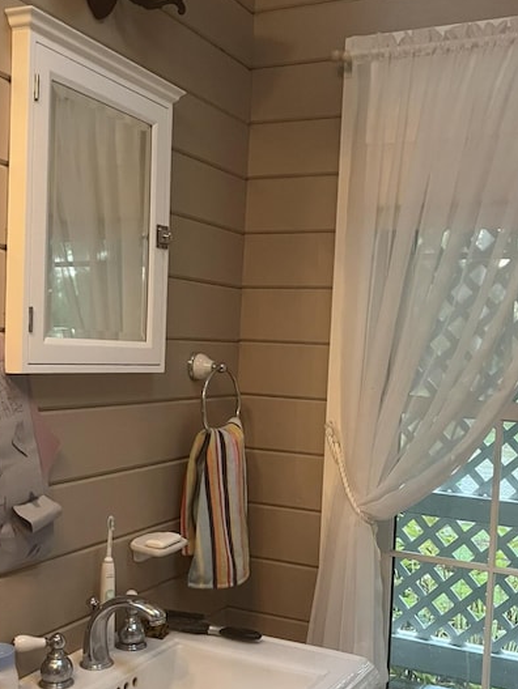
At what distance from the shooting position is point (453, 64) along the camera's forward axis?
173cm

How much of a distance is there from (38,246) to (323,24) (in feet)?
3.33

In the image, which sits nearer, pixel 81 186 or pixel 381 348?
pixel 81 186

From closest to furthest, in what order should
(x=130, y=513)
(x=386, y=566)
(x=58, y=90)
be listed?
(x=58, y=90) → (x=130, y=513) → (x=386, y=566)

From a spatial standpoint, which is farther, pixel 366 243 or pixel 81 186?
pixel 366 243

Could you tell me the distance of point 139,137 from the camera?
155 cm

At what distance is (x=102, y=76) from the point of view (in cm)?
142

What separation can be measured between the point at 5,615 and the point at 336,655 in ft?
2.06

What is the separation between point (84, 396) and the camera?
148cm

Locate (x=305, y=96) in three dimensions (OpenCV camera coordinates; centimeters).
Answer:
(11, -59, 196)

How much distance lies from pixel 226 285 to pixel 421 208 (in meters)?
0.50

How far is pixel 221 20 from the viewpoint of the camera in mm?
1885

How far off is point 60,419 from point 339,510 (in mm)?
699

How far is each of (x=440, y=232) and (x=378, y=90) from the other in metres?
0.36

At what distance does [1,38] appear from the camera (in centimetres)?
126

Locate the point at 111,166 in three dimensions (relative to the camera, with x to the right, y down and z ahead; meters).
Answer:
(-0.27, -0.32, 1.48)

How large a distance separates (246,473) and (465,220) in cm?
78

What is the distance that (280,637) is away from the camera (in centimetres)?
197

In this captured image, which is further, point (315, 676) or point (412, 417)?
point (412, 417)

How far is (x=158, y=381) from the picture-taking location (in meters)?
1.70

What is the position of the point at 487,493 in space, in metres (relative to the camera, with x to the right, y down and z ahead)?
(0.52, 0.34, 1.83)

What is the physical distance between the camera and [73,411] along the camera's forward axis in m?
1.45

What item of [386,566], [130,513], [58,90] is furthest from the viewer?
[386,566]
